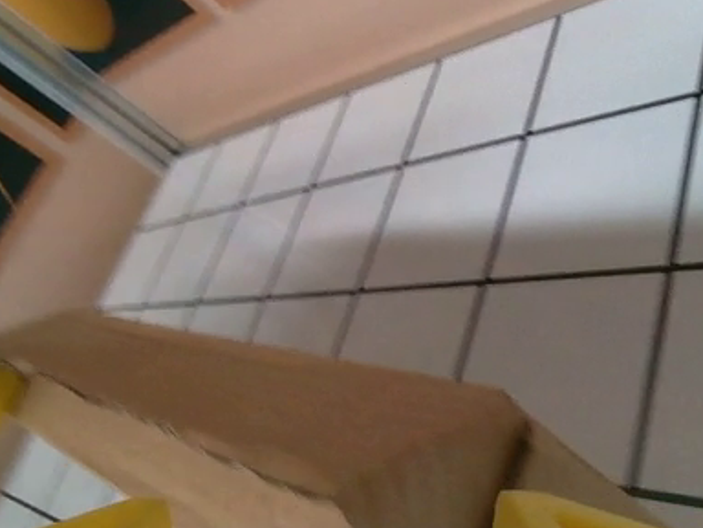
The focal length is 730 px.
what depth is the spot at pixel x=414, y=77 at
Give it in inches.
22.0 inches

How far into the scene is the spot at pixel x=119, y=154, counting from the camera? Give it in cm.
86.1 centimeters

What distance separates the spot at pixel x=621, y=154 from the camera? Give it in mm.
376 millimeters

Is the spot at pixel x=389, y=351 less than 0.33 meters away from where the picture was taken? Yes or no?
no

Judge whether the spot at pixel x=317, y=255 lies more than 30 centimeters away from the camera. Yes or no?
yes

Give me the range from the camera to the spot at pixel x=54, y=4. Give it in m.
0.721 meters

